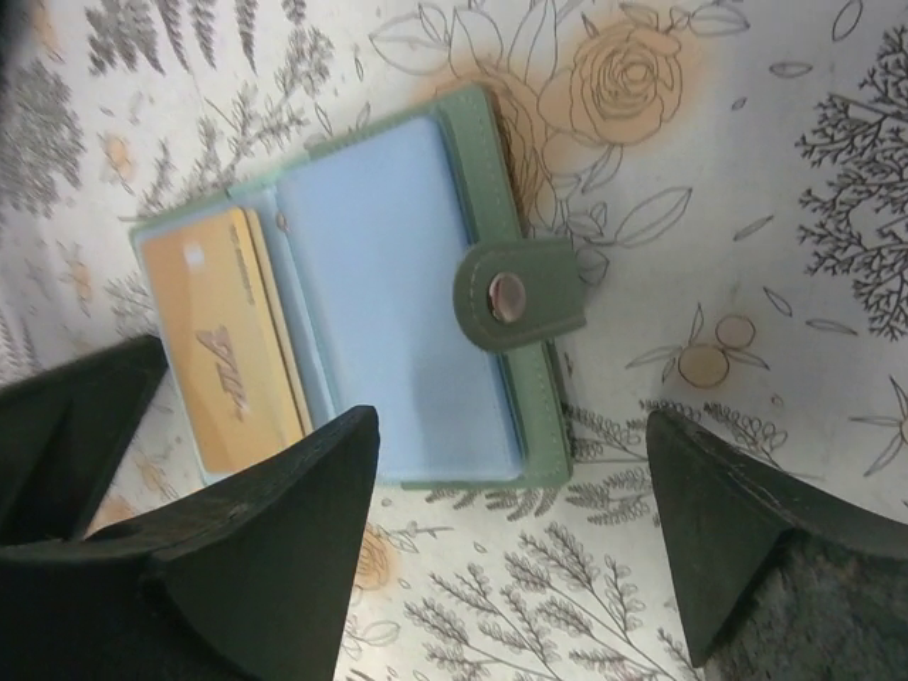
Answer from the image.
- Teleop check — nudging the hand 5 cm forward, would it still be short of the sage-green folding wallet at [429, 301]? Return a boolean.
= false
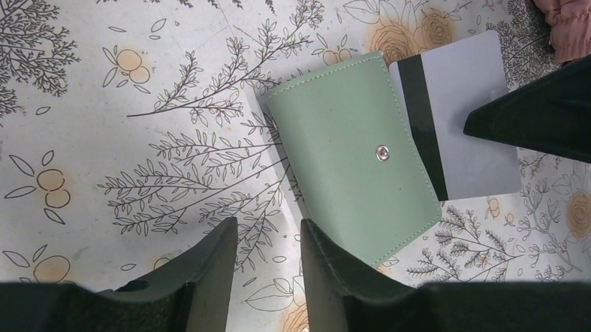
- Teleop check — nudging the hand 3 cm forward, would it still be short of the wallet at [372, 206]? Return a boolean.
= false
